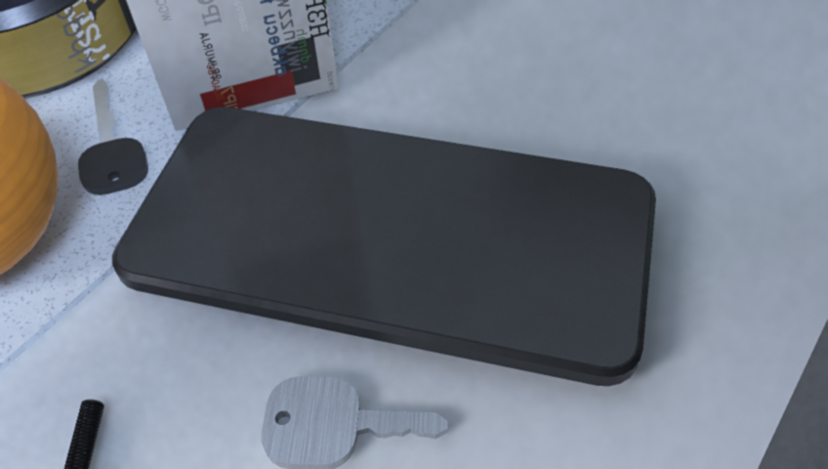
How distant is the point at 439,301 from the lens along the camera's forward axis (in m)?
0.212

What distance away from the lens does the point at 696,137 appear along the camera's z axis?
0.262 metres

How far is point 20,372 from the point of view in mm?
215

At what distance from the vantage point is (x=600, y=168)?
24.0 centimetres

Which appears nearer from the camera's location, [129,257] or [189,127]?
[129,257]

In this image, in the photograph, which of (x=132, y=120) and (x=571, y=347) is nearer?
(x=571, y=347)

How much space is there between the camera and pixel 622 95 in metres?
0.276

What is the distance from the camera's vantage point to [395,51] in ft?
0.966

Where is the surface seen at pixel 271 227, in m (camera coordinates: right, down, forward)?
(-0.041, -0.002, 0.230)

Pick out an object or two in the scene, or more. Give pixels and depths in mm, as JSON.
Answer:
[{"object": "phone", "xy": [402, 242], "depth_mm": 224}]

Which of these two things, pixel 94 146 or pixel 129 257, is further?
pixel 94 146

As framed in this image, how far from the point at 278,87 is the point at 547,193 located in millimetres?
100

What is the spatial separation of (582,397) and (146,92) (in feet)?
0.602

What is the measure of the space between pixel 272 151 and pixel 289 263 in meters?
0.045

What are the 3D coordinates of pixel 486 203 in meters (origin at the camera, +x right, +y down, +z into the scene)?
(0.021, -0.009, 0.232)

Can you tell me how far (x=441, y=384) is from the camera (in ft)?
0.684

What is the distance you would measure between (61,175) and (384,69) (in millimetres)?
116

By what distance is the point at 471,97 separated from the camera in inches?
10.93
